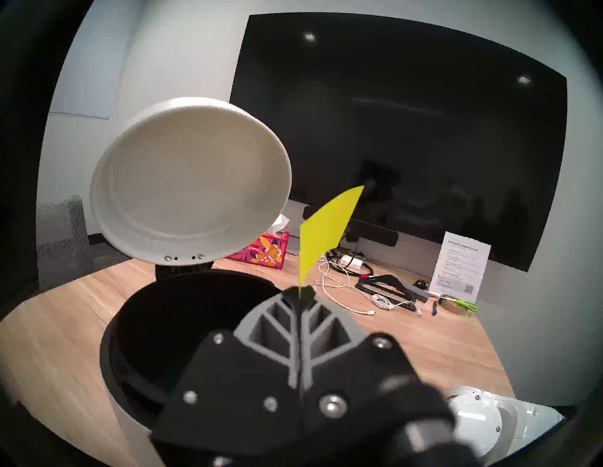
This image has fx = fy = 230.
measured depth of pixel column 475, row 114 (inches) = 33
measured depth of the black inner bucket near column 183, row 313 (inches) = 8
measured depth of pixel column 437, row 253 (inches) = 44
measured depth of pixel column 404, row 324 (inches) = 27
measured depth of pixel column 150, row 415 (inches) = 4
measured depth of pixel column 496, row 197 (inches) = 34
